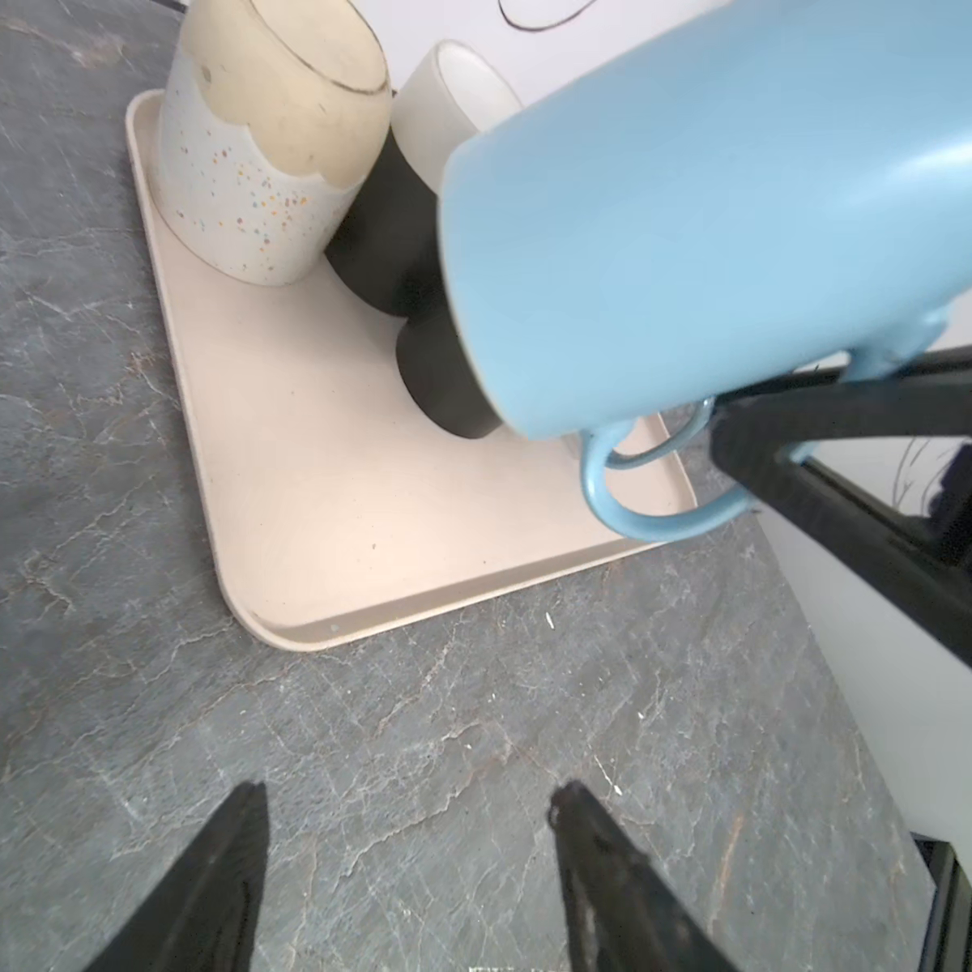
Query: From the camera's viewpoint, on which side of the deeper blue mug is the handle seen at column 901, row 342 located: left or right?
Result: right
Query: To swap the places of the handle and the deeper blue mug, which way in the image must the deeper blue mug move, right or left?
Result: right
